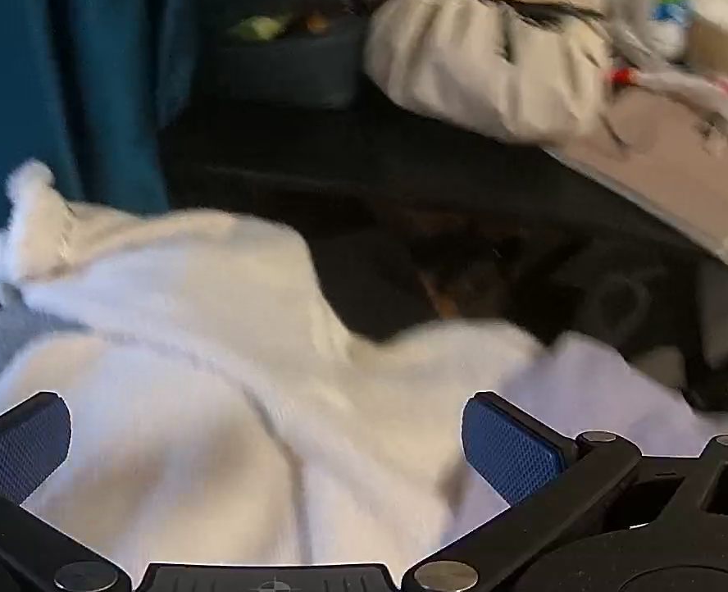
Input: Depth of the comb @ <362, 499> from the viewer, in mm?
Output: I don't see any comb in this image.
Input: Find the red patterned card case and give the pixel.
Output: The camera can't see the red patterned card case from here.
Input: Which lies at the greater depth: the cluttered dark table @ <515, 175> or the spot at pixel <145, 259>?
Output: The cluttered dark table @ <515, 175> is more distant.
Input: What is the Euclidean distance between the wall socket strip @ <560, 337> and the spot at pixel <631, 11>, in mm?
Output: I can't spot any wall socket strip.
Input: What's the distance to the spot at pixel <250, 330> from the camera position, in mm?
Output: Maybe 339 millimetres.
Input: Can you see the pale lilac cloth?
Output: Yes.
